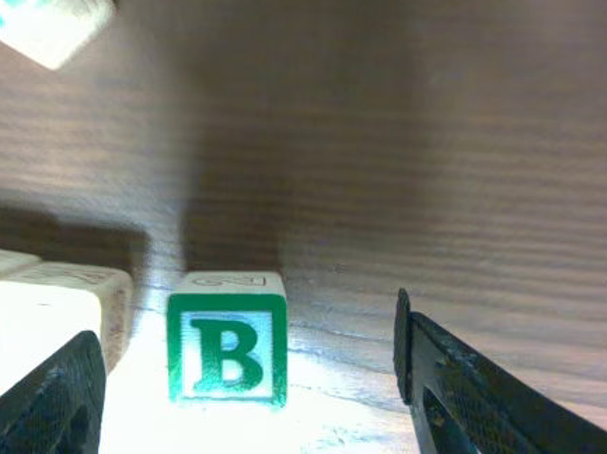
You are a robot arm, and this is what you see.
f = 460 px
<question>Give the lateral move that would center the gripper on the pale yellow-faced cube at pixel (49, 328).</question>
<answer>left: 4.8 centimeters</answer>
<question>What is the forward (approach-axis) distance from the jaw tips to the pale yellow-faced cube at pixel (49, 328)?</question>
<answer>1.8 centimeters</answer>
